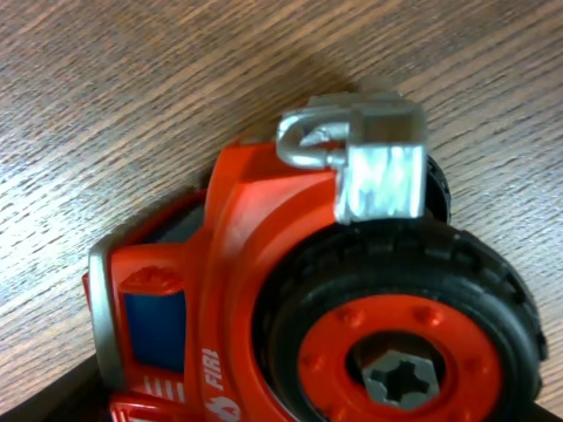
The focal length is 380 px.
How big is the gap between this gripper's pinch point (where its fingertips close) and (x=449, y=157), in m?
0.07

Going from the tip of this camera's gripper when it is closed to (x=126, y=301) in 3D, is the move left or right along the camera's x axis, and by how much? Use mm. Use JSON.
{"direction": "left", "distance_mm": 28}

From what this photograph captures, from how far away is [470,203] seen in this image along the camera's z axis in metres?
0.10

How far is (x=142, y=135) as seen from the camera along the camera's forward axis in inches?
3.78

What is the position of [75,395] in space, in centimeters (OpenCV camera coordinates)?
(-3.4, 3.1, 6.3)

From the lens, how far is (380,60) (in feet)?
0.30

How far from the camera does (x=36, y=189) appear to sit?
100 millimetres

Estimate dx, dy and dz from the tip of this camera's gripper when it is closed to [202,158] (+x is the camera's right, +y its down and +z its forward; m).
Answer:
(-0.022, -0.048, 0.003)

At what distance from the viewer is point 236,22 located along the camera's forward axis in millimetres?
87

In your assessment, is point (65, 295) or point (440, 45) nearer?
point (440, 45)

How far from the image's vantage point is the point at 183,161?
98mm

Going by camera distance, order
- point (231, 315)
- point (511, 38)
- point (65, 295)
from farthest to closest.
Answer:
point (65, 295)
point (511, 38)
point (231, 315)

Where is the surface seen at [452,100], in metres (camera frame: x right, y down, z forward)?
(0.043, -0.028, 0.095)

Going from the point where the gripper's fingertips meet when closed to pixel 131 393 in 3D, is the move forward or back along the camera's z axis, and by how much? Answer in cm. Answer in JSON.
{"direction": "back", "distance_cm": 2.8}

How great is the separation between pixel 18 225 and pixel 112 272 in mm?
59

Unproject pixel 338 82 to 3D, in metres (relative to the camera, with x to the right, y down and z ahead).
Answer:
(0.014, -0.031, 0.092)

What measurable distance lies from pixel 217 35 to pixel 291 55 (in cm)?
1.8

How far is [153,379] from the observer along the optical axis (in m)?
0.06

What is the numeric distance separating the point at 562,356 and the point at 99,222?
15.3 cm

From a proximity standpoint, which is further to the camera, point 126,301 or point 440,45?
point 440,45

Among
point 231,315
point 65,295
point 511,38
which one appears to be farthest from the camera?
point 65,295

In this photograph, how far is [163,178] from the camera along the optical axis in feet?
0.33

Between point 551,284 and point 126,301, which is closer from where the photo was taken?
point 126,301

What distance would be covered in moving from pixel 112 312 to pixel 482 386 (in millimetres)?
56

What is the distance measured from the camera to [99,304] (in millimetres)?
64

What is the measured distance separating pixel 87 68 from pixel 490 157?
10.4 cm
